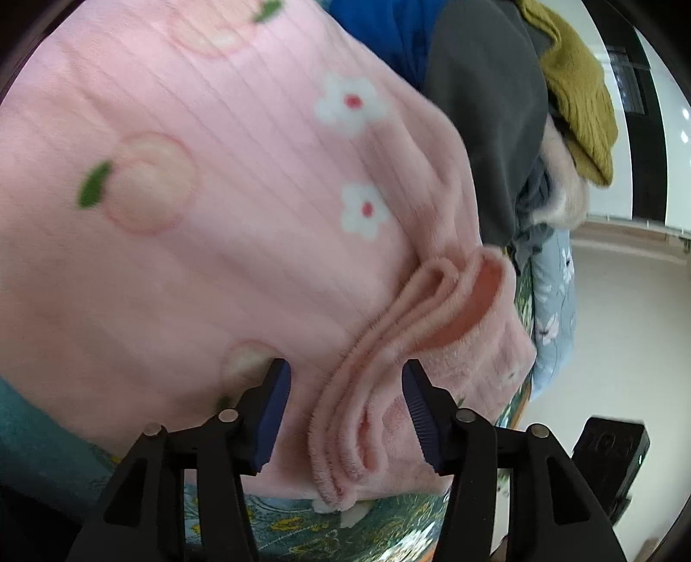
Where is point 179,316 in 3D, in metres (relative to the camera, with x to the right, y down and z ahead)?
(-0.070, 0.009, 0.096)

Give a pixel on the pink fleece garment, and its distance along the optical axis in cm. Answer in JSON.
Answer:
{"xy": [207, 208], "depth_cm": 9.3}

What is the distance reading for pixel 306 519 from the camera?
174 mm

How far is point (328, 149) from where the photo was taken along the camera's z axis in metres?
0.119

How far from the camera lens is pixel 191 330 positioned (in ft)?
0.323

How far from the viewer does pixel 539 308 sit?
0.516m

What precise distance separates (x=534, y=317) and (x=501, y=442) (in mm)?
687

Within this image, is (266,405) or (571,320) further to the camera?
(571,320)

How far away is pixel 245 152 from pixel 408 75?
0.472 ft

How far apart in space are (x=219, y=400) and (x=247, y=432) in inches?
1.84

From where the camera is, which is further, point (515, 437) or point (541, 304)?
point (541, 304)

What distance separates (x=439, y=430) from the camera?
2.93 inches

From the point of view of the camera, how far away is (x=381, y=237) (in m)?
0.145

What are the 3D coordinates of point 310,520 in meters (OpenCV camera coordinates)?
(-0.032, 0.209, 0.177)

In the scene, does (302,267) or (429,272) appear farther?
(429,272)

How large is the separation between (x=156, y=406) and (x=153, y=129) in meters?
0.123

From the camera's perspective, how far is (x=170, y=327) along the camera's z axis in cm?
9.3

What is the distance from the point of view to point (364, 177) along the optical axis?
13.2cm
